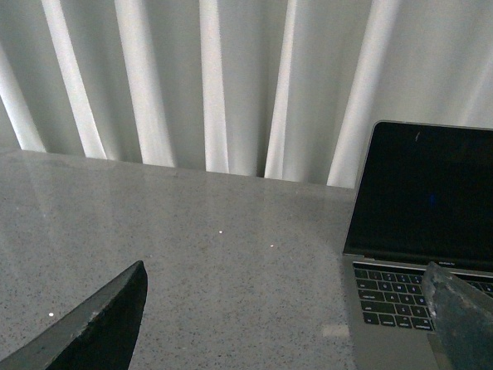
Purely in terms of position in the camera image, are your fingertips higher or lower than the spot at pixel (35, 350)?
In the camera image, the fingertips appear higher than the spot at pixel (35, 350).
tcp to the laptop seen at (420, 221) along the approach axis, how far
The laptop seen at (420, 221): 29.8 centimeters.
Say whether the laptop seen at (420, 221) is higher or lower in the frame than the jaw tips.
In the frame, the laptop seen at (420, 221) appears higher than the jaw tips.
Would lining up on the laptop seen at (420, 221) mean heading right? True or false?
True
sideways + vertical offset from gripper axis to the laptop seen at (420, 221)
Go 22.1 centimeters to the right and 17.5 centimeters down.
